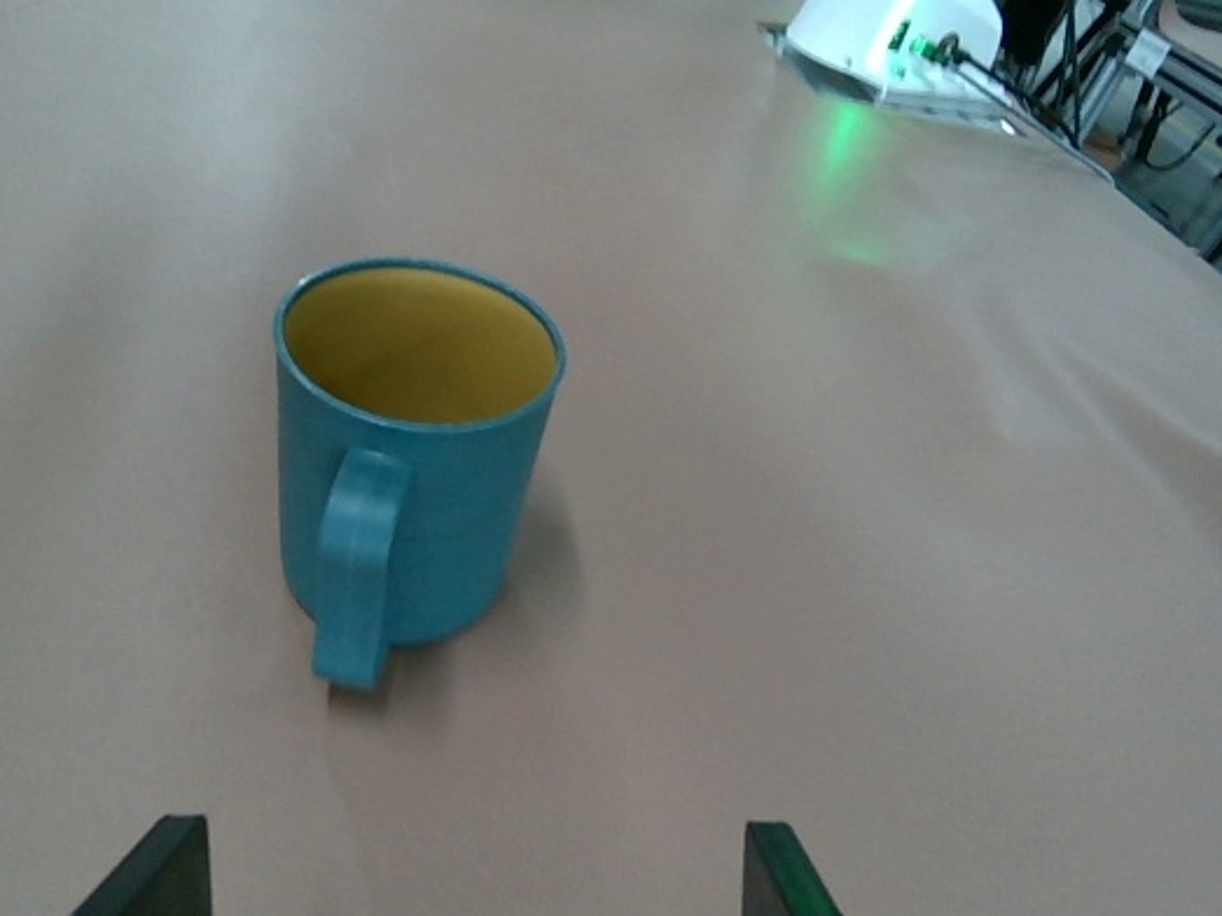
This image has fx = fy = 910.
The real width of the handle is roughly 16 mm.
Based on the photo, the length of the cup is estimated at 117 mm.
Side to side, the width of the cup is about 71 mm.
